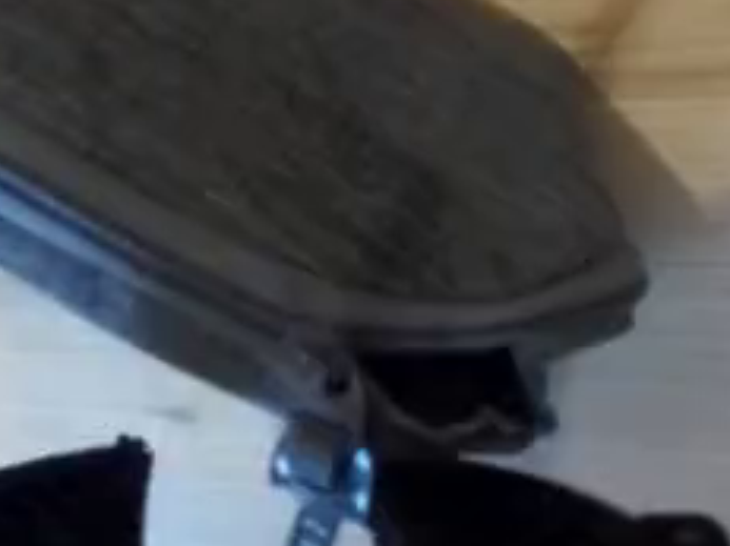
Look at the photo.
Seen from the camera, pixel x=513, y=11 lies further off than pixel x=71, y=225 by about five centimetres.
